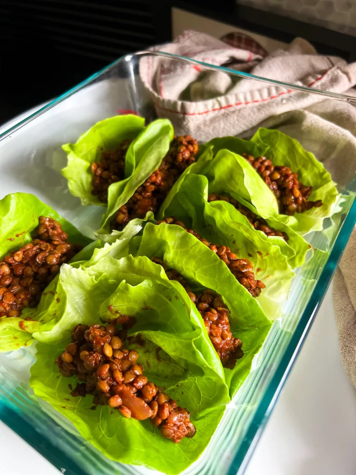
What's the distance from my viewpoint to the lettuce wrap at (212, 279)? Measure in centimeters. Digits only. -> 40.6
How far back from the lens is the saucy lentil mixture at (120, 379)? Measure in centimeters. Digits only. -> 36.3
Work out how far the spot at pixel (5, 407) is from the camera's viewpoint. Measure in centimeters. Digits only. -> 38.6
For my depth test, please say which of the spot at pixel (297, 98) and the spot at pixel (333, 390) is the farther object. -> spot at pixel (297, 98)
